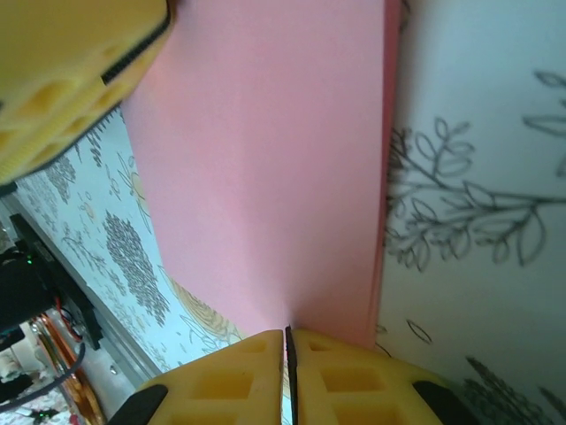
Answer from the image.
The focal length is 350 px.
Question: How much distance separates the camera from the paper located at (265, 160) in cm?
Answer: About 7.2cm.

Question: I need to know: is the spot at (88, 112) nearer the camera than the spot at (386, 300) is? Yes or no?
Answer: No.

Question: Which is nearest the camera out of the spot at (361, 304) and the spot at (202, 258)?
Answer: The spot at (361, 304).

Question: Between the spot at (187, 238) and the spot at (51, 188), which is nearer the lens?
Answer: The spot at (187, 238).

Question: Between the spot at (51, 188) and the paper located at (265, 160), what's the distance in cm?
Answer: About 22.0cm.

Question: depth from camera for the spot at (290, 329)
Answer in cm.
Answer: About 9.0cm.

